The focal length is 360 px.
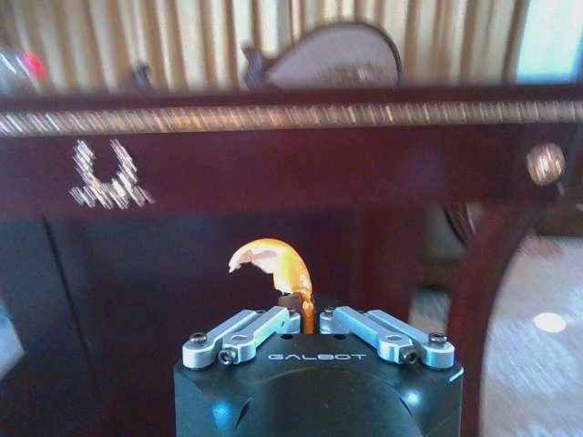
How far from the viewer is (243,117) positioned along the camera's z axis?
39.5cm

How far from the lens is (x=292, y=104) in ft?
1.284

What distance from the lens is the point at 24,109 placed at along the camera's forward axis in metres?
0.391

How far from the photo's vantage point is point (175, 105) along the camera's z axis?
1.276ft
